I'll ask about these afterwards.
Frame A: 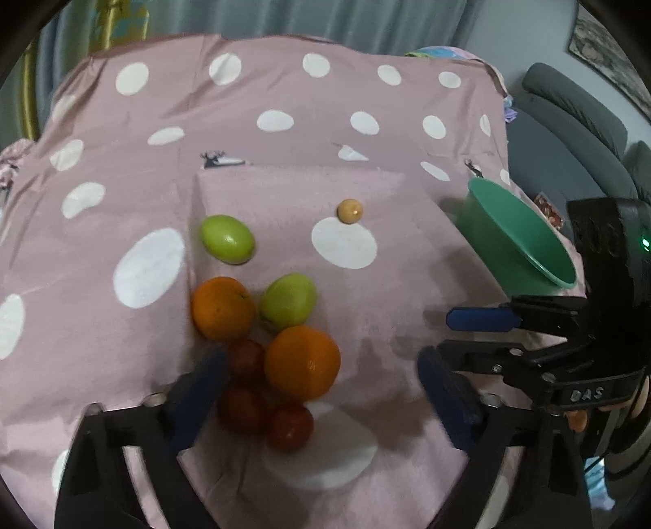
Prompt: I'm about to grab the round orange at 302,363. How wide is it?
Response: 0.043 m

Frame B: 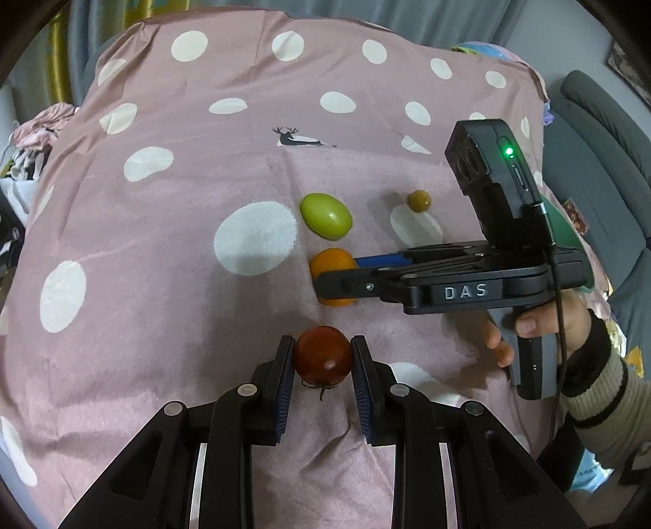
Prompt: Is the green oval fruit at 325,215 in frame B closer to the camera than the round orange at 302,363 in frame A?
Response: no

